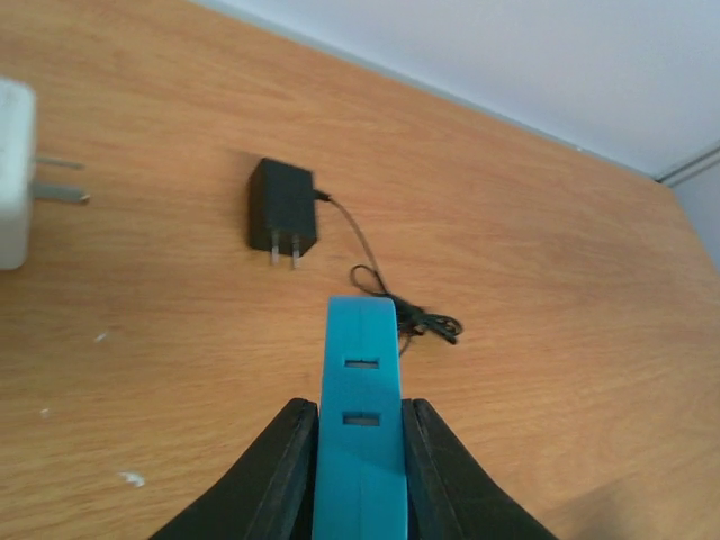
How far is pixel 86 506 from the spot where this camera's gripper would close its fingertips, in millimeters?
135

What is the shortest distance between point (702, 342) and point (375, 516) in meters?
0.675

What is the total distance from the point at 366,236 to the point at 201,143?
122 mm

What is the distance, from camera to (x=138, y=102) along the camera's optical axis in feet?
0.831

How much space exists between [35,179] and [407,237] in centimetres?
22.9

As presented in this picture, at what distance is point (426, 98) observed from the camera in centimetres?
44.3

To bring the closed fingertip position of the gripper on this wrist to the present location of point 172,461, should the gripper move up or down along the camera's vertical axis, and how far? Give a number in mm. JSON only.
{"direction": "down", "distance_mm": 49}

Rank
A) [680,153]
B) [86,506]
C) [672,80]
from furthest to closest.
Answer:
1. [680,153]
2. [672,80]
3. [86,506]

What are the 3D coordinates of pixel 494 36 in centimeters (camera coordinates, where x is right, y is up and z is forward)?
(13.8, 23.0, 43.6)

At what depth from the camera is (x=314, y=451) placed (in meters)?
0.081

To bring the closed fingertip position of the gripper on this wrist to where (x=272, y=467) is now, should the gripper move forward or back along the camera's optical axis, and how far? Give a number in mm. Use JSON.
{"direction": "back", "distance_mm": 31}

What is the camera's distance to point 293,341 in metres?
0.241

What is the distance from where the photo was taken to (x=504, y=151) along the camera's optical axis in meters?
0.489

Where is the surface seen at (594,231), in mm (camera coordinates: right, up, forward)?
(290, 43, 533)

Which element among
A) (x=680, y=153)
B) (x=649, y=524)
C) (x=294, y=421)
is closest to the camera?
(x=294, y=421)

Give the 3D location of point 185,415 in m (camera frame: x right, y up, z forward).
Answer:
(-0.077, -0.067, 0.196)

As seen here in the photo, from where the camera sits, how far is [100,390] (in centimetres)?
18.2

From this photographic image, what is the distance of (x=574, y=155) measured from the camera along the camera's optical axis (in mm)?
606

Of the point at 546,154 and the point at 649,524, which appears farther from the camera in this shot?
the point at 546,154

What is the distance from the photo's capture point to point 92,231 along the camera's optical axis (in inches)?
8.17

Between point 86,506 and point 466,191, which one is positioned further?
point 466,191

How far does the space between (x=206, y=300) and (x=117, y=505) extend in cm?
9.5

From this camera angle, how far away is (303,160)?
0.307m

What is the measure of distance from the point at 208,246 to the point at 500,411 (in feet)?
0.733

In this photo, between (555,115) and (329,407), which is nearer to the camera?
(329,407)

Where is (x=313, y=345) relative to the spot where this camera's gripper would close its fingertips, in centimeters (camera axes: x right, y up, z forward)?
(-2.5, -1.1, 15.2)

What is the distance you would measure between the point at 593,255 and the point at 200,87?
443 mm
